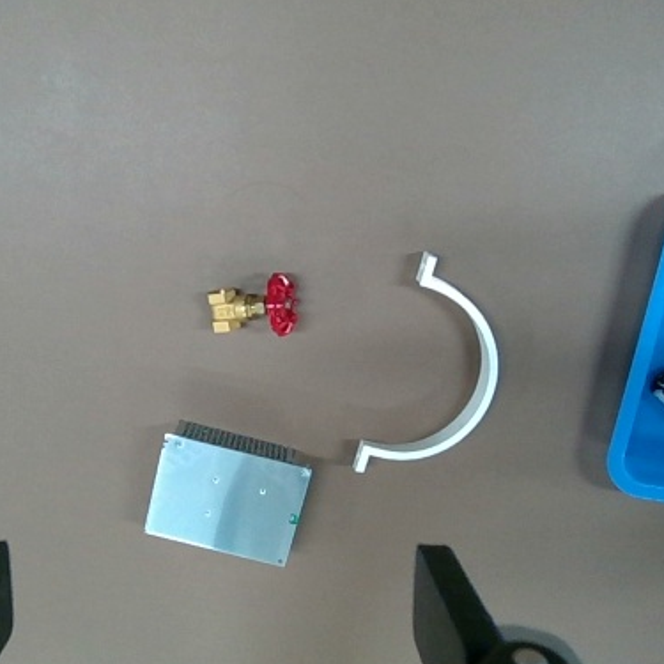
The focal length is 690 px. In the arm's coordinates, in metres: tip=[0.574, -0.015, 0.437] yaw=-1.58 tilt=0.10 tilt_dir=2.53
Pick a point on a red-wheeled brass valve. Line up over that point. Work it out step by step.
Red-wheeled brass valve: pixel (236, 307)
Going straight down, the gripper lands at: (270, 315)
Offset right in the image ≈ -0.029 m
Offset up in the image ≈ 0.004 m
Image right, in the arm's axes = (cos(yaw), sin(yaw)) = (cos(-1.58), sin(-1.58)) = (-0.009, -1.000)
Image up, in the arm's axes = (-sin(yaw), cos(yaw)) = (1.000, -0.009)
Move = offset right × image right + offset up × image up = -0.029 × (-0.009, -1.000) + 0.004 × (1.000, -0.009) = (0.004, 0.029) m
Target = tip + move = (0.574, -0.015) + (0.004, 0.029) = (0.578, 0.014) m
Length of the move = √(0.004² + 0.029²) = 0.029 m
Lined up before moving (within 0.02 m)? 0.029 ≥ 0.02, so no
